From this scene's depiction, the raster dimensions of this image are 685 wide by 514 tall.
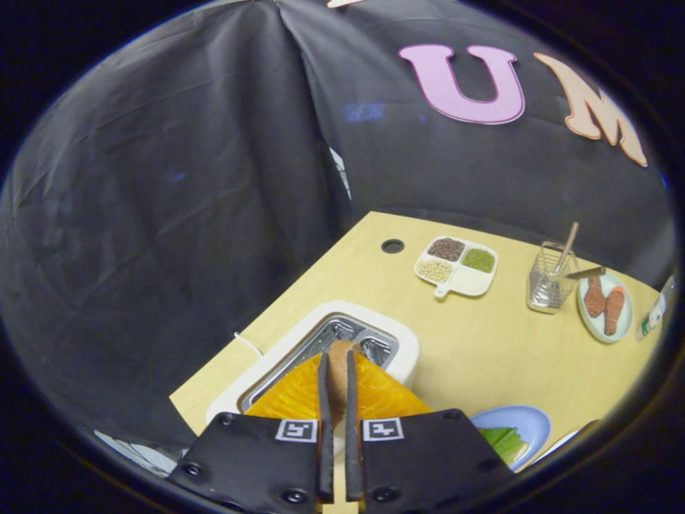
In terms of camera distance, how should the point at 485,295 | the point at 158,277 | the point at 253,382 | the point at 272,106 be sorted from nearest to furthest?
the point at 253,382, the point at 485,295, the point at 158,277, the point at 272,106

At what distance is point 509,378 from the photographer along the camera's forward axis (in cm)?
23.8

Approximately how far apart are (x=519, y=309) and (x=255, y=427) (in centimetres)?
44.3

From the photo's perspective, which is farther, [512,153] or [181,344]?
[181,344]

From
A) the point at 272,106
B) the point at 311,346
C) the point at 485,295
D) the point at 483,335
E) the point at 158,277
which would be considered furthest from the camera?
the point at 272,106

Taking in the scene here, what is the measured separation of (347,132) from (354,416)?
79.2 cm

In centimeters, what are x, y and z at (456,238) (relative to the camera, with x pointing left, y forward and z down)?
(-26.4, 49.7, -5.1)

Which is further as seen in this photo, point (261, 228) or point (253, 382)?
point (261, 228)

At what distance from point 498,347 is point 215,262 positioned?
0.707m

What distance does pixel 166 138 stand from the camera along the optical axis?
38.8 cm

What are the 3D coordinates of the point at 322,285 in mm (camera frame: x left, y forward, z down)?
(45, 509, 73)

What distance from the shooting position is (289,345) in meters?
0.189

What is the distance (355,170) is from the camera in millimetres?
740

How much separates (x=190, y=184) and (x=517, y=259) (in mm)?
812

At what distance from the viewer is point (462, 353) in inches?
11.83

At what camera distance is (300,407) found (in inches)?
3.08

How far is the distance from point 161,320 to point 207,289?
18.8 cm

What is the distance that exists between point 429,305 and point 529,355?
0.217 metres

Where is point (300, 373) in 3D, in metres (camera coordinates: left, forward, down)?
(0.023, 0.112, 0.073)

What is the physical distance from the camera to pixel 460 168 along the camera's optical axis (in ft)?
1.780

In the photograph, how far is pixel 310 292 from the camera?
0.503 meters

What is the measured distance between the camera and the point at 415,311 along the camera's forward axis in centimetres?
39.0

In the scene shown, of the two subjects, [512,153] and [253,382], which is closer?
[253,382]
